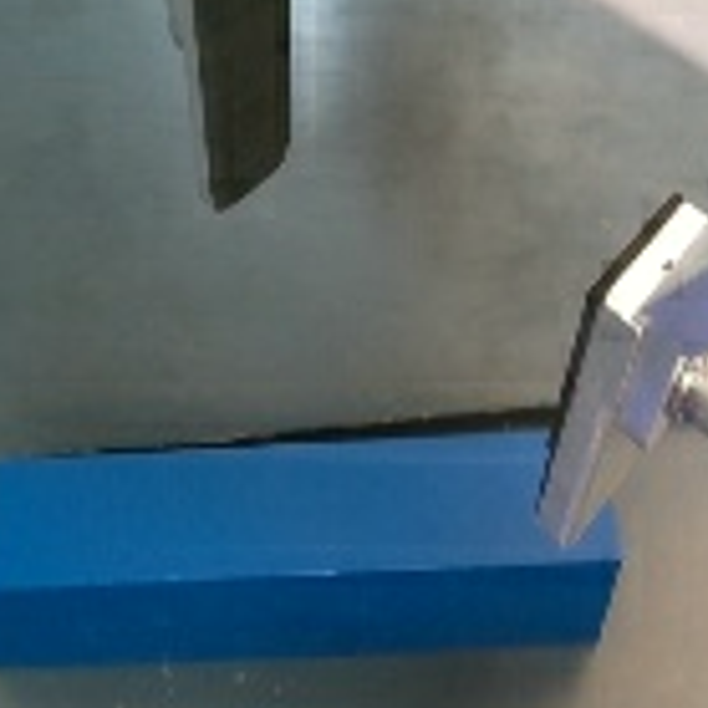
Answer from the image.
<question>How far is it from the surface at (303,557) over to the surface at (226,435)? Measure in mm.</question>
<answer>73 mm</answer>
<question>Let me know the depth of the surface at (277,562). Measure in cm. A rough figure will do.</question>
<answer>23 cm</answer>
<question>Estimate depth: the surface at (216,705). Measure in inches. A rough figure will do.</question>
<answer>10 in</answer>
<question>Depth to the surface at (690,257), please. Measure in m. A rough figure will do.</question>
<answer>0.11 m</answer>
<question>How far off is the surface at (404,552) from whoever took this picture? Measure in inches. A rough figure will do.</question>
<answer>9 in</answer>
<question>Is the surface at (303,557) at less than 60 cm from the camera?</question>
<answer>yes</answer>
